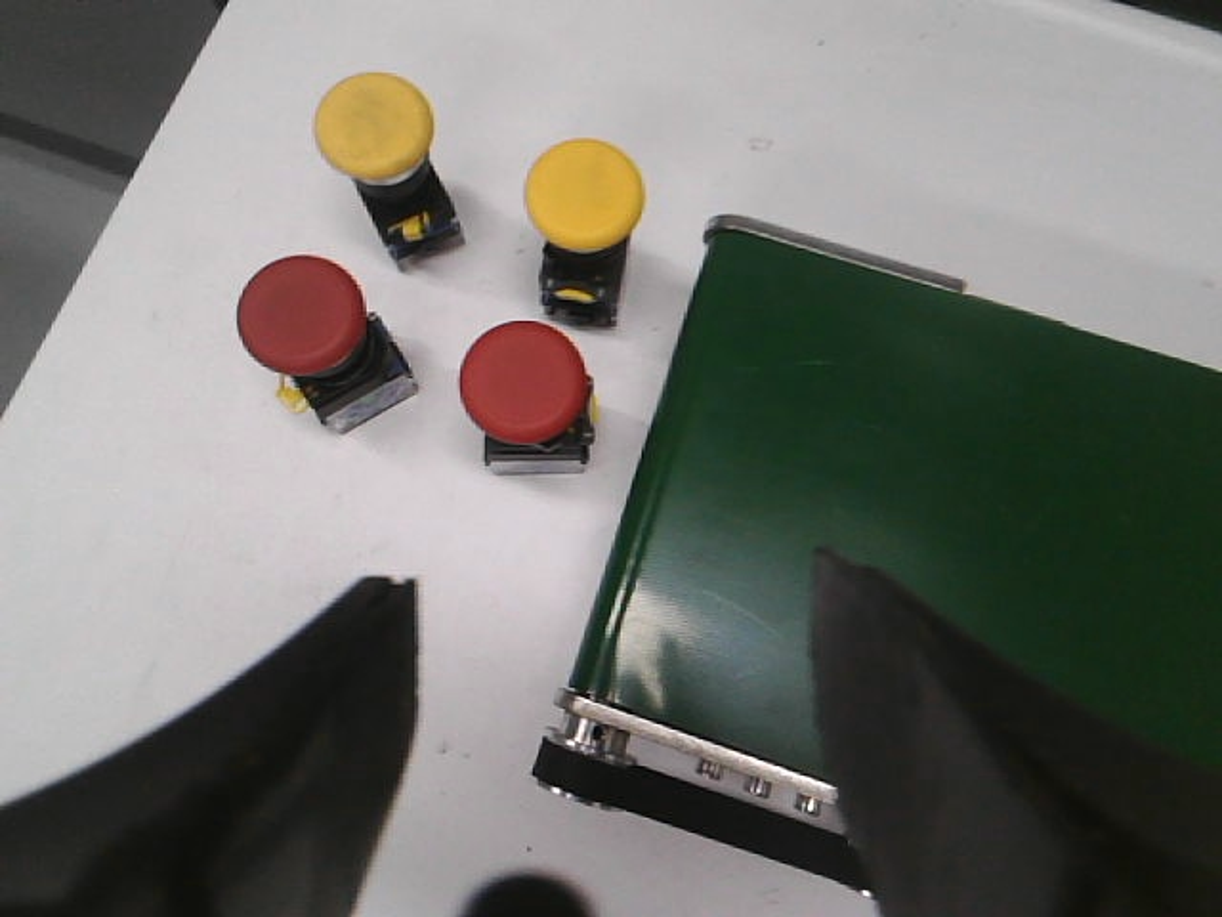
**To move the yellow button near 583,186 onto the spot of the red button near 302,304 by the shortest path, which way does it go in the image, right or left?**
left

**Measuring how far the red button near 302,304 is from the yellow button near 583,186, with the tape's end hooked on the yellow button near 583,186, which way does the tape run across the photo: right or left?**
left

